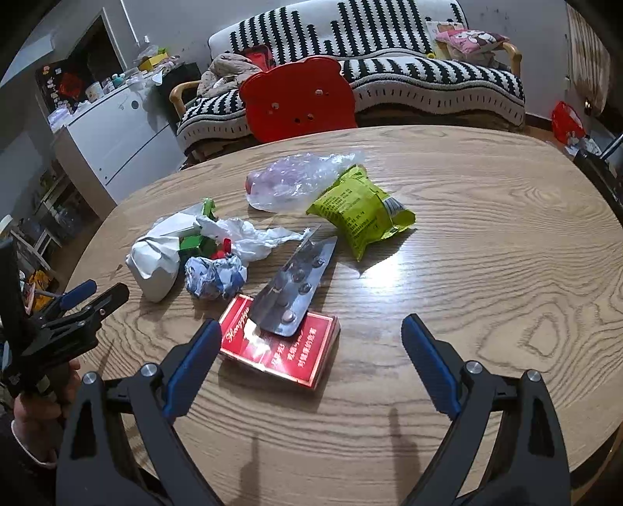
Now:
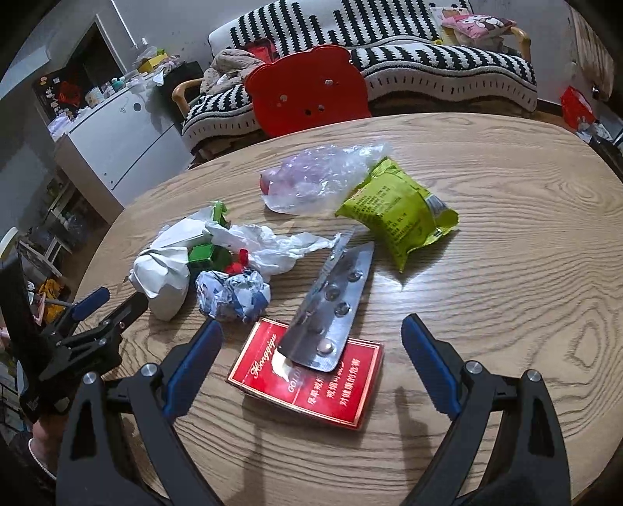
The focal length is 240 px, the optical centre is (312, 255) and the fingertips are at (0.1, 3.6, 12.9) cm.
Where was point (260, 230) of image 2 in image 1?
[242, 223]
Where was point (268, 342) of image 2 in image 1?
[242, 314]
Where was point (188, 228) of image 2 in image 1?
[180, 221]
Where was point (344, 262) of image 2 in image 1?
[311, 253]
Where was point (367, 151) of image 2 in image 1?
[339, 160]
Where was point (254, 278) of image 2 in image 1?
[234, 260]
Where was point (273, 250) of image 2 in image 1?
[252, 239]
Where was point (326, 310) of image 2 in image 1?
[291, 289]
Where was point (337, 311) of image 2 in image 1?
[300, 290]
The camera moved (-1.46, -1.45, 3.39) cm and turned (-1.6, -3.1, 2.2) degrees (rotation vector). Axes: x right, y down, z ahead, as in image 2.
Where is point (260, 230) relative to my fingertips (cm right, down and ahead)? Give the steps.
Match in image 1: (242, 223)
Lens distortion: small
Corrected for the turn = (242, 223) rotated by (1.6, 3.1, -2.2) degrees = (254, 219)
Disparity in y = 219 - 230 = -11 px
Pixels from centre = 219 - 255 = -36 px
Depth = (focal length * move down - pixels from centre * move ahead) / disparity = (240 * (-1.45) - (-36) * 3.39) / (-11) = (-348 - (-122.04)) / (-11) = -225.96 / (-11) = 20.5 cm
Right of the camera: about -4.6 cm
Down from the camera: about -2.2 cm
From the fingertips = (right, down, depth) - fingertips = (-4.6, -2.2, 20.5) - (0.1, 3.6, 12.9) = (-4.7, -5.8, 7.6) cm
Between the fingers? no
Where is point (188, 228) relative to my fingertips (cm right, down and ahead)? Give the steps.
Match in image 1: (180, 221)
Lens distortion: too large to triangulate
Estimated depth: about 24.6 cm
Right of the camera: about -14.2 cm
Down from the camera: about -3.1 cm
From the fingertips = (right, down, depth) - fingertips = (-14.2, -3.1, 24.6) - (0.1, 3.6, 12.9) = (-14.3, -6.7, 11.7) cm
Between the fingers? no
